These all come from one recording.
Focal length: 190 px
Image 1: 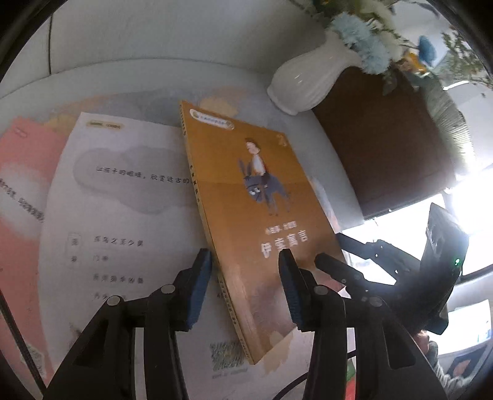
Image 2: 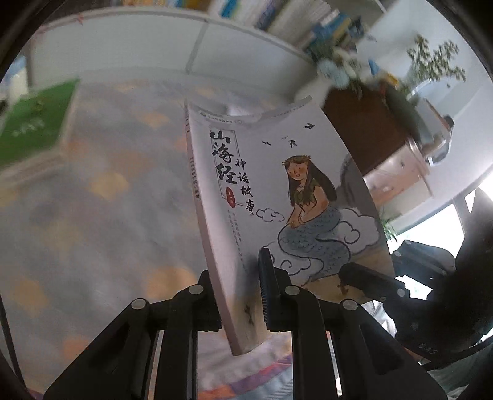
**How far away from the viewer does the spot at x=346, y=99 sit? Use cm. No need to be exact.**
Approx. 52 cm

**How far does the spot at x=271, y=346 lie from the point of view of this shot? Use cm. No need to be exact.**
Approx. 19 cm

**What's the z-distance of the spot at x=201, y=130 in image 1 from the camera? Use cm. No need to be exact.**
Approx. 16 cm

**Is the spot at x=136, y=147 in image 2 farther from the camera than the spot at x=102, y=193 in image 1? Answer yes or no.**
Yes

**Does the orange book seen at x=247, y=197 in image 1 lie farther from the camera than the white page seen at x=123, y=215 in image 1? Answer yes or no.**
Yes

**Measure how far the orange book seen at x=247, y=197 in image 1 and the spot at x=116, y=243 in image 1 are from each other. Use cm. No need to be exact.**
Approx. 11 cm

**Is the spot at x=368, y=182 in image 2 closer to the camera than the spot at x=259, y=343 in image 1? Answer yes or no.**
No

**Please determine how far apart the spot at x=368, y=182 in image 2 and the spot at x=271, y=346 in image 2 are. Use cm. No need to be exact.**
Approx. 65 cm

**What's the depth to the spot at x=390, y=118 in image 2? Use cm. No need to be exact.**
Approx. 40 cm

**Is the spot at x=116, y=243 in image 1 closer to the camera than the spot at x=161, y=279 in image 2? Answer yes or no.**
Yes

